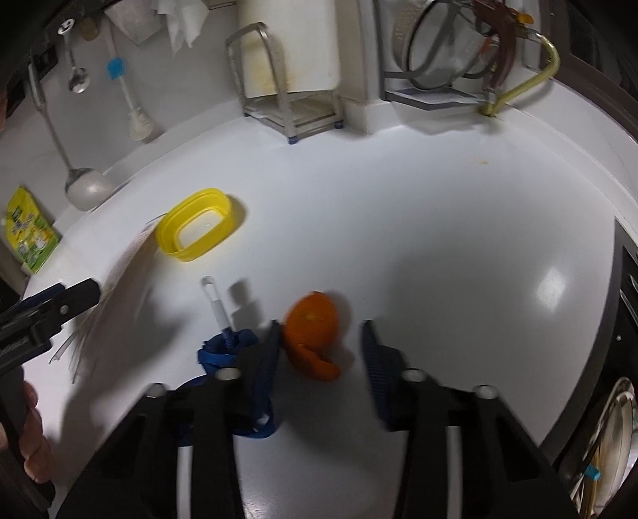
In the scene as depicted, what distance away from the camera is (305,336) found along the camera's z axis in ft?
0.367

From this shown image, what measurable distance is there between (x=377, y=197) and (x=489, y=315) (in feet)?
0.422

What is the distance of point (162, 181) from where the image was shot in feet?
0.939

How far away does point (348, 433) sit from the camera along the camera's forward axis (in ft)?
0.333

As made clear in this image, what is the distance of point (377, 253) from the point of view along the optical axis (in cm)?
16.2

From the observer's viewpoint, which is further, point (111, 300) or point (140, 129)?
point (140, 129)

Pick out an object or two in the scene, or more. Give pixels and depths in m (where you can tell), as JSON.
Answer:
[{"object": "blue strap", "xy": [223, 351]}, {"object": "orange peel", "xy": [313, 335], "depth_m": 0.113}]

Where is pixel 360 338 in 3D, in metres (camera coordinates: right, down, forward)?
(0.021, 0.035, 0.127)

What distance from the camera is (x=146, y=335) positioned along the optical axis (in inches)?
5.75

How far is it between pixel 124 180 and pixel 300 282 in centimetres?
45.1

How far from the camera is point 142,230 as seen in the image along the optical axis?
22.0cm

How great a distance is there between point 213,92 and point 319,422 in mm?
512

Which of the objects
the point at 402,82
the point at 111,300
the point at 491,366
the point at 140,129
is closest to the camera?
the point at 491,366

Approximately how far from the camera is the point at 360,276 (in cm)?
15.3

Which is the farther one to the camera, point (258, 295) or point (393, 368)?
point (258, 295)

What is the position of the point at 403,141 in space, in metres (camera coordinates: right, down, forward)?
(0.100, -0.158, 0.252)

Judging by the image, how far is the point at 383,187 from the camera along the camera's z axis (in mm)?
202

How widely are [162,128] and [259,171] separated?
0.291 m
